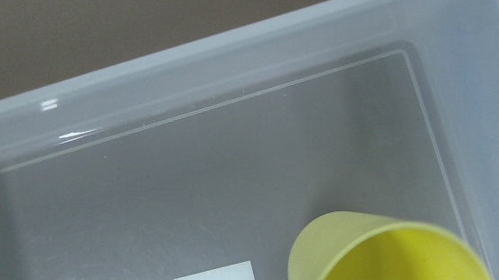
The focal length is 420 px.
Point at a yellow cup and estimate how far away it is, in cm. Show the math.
Position in the image: (398, 268)
Opposite edges: (289, 257), (479, 257)
Size in the image = 479 - 289 = 190 px
Actual size ≈ 9.3 cm
Distance from the camera = focal length * actual size / size in the image = 420 * 9.3 / 190 = 20.6 cm
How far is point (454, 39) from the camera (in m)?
0.200
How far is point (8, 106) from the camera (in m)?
0.144
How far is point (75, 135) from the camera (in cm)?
24.4
